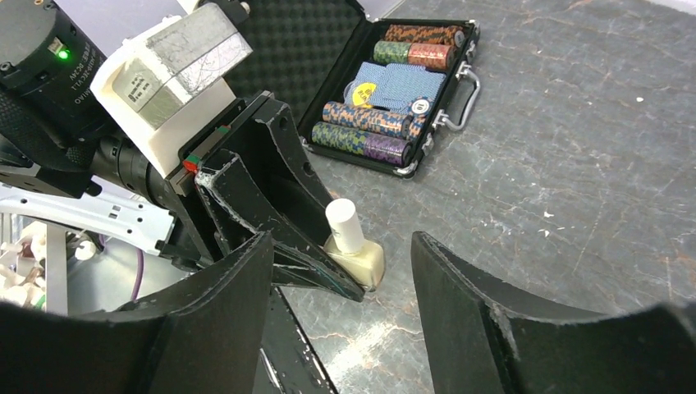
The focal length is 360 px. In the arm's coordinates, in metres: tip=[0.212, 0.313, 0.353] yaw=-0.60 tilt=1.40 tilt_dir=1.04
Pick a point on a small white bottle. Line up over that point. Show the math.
Small white bottle: at (354, 252)
Where the gripper would land: (447, 338)
Error right in the image ≈ -0.014 m
Error up in the image ≈ 0.013 m
Image right, in the arm's axes = (cos(yaw), sin(yaw)) = (cos(-0.60), sin(-0.60)) = (0.825, -0.565)
Image up, in the arm's axes = (-sin(yaw), cos(yaw)) = (0.565, 0.825)
Move = error right × image right + error up × image up = -0.014 × (0.825, -0.565) + 0.013 × (0.565, 0.825) = (-0.004, 0.019) m
New position = tip + move = (0.212, 0.313) + (-0.004, 0.019) = (0.208, 0.332) m
Length of the move = √((-0.004)² + 0.019²) = 0.019 m
Lined up already (within 0.02 m)? 0.019 < 0.02, so yes
